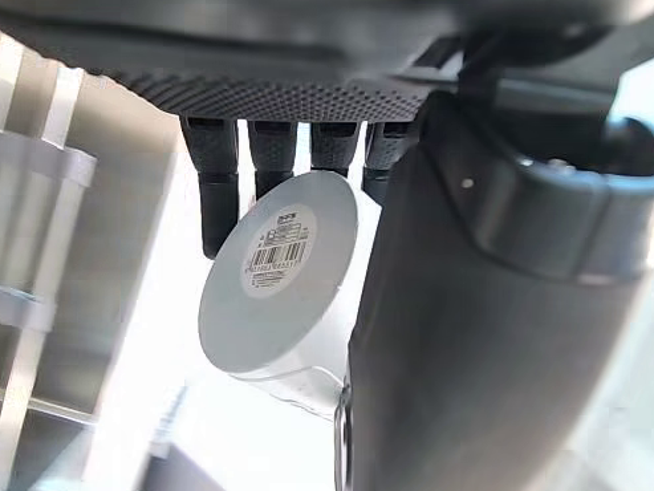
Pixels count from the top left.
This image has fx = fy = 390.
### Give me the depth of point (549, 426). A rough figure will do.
About 0.06 meters.

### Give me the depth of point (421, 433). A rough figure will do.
About 0.06 meters.

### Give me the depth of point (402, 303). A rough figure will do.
About 0.06 meters.

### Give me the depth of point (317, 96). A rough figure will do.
About 0.08 meters.

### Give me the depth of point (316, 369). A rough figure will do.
About 0.10 meters.

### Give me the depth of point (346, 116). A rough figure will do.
About 0.10 meters.

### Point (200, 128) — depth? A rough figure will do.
The depth is 0.12 meters.

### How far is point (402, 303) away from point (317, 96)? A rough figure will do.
Best guess: 0.05 meters.

